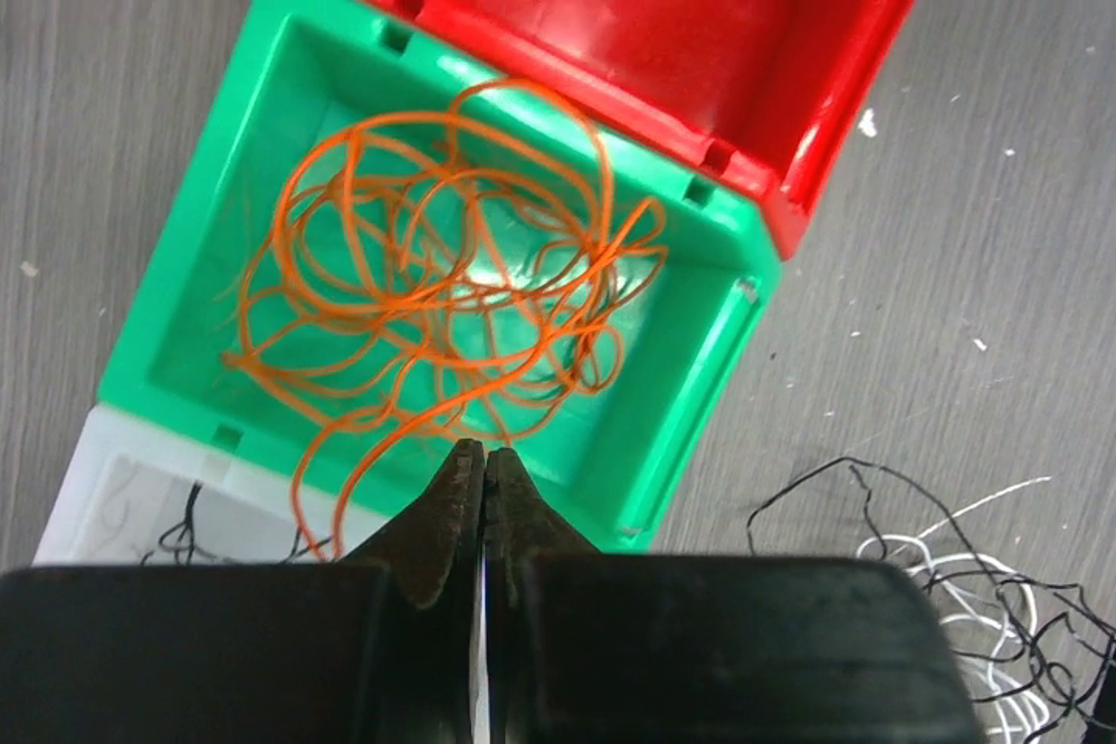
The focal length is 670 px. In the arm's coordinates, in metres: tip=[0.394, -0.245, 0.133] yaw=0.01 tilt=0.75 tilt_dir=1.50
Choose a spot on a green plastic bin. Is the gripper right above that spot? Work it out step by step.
Green plastic bin: at (330, 65)
Where the gripper would land: (466, 388)
Gap right in the image ≈ -0.040 m
Gap up in the image ≈ 0.100 m
Image right, in the arm's axes = (cos(yaw), sin(yaw)) = (cos(0.01), sin(0.01)) = (1.000, 0.010)
Image up, in the arm's axes = (-sin(yaw), cos(yaw)) = (-0.010, 1.000)
Move = gap right × image right + gap up × image up = -0.040 × (1.000, 0.010) + 0.100 × (-0.010, 1.000) = (-0.041, 0.100) m
Target = tip + move = (0.394, -0.245) + (-0.041, 0.100) = (0.353, -0.145) m
Length of the move = √((-0.041)² + 0.100²) = 0.108 m
Lined up (within 0.02 m)? 0.108 ≥ 0.02, so no
